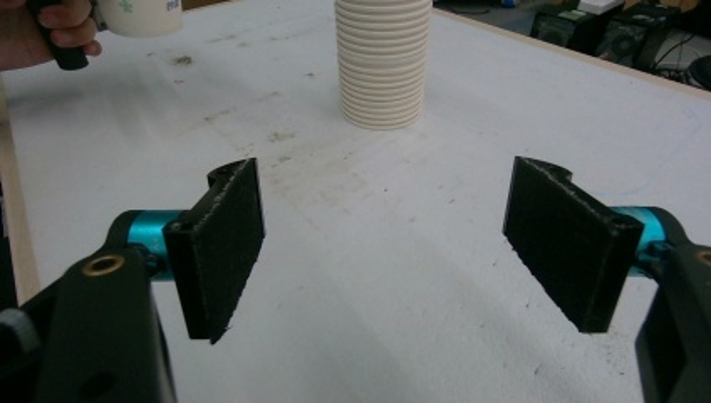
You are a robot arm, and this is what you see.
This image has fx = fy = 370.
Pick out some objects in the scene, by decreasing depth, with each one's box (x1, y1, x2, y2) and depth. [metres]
1. black computer tower: [597, 3, 681, 72]; 1.365 m
2. black computer tower: [530, 5, 610, 55]; 1.356 m
3. stack of paper cups: [335, 0, 431, 129]; 0.257 m

